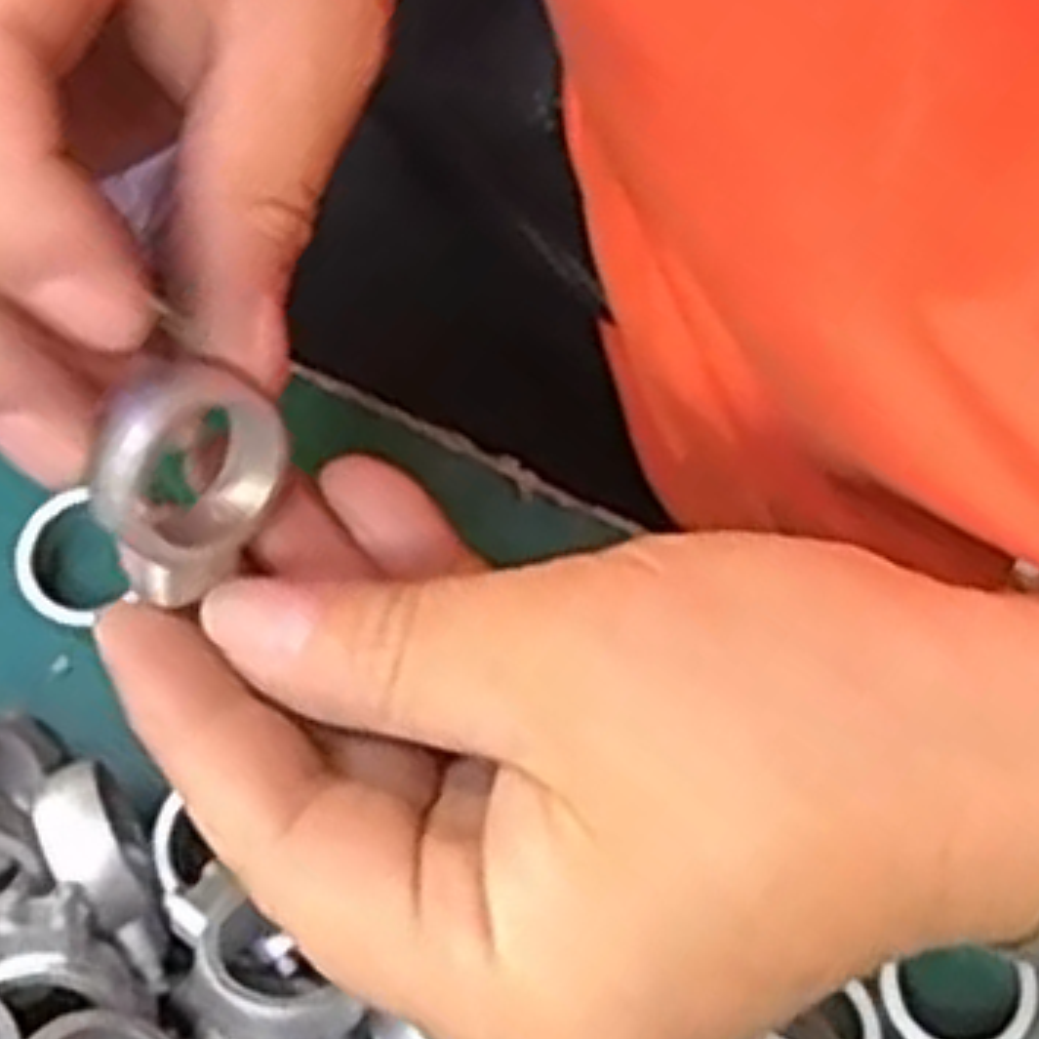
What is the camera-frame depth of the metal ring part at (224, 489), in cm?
23.3
